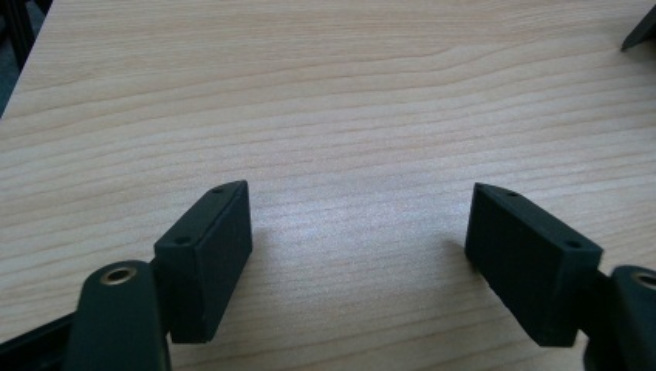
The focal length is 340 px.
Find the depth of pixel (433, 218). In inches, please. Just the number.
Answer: 4.5
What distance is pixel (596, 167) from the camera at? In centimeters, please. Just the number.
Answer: 12.5
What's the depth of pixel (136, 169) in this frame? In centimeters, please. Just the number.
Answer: 12.4
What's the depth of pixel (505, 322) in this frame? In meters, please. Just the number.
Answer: 0.099
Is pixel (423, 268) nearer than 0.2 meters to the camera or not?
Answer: Yes
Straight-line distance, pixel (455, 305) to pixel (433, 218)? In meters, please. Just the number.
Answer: 0.029
